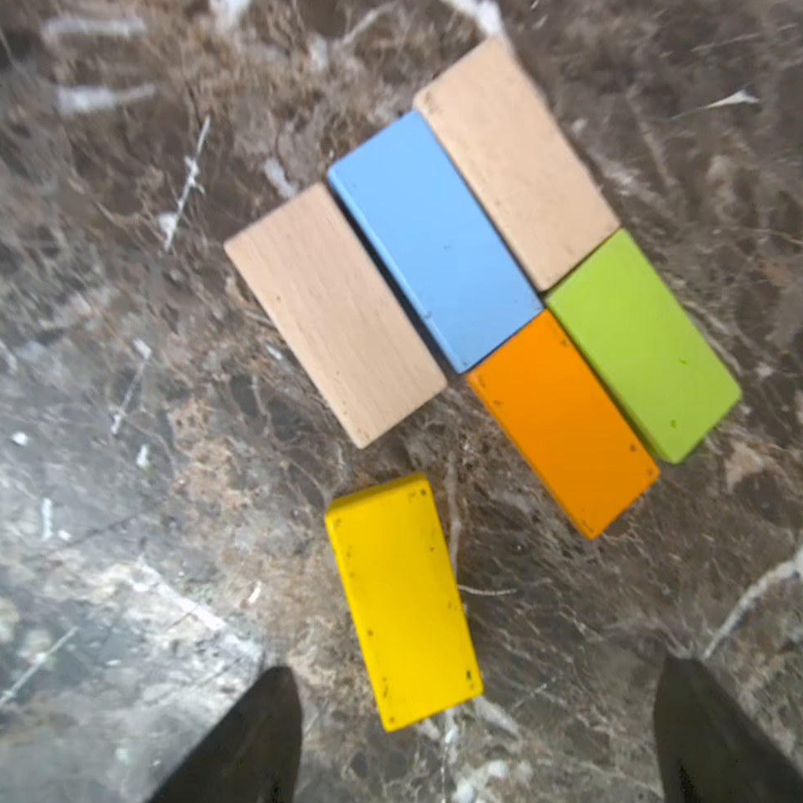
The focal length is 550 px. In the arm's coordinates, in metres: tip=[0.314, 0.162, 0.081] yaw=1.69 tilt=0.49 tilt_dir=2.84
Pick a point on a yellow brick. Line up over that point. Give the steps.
Yellow brick: at (401, 601)
Spot straight below the gripper: (440, 570)
Gap right in the picture ≈ -0.011 m
Gap up in the picture ≈ -0.007 m
Picture right, in the arm's axes = (cos(yaw), sin(yaw)) = (cos(1.69), sin(1.69)) = (-0.119, 0.993)
Picture up, in the arm's axes = (-sin(yaw), cos(yaw)) = (-0.993, -0.119)
Move = gap right * picture right + gap up * picture up = -0.011 * (-0.119, 0.993) + (-0.007) * (-0.993, -0.119) = (0.008, -0.010) m
Target = tip + move = (0.314, 0.162) + (0.008, -0.010) = (0.322, 0.152) m
Length of the move = sqrt(0.008^2 + (-0.010)^2) = 0.013 m
Lined up before moving (within 0.02 m)? 0.013 < 0.02, so yes
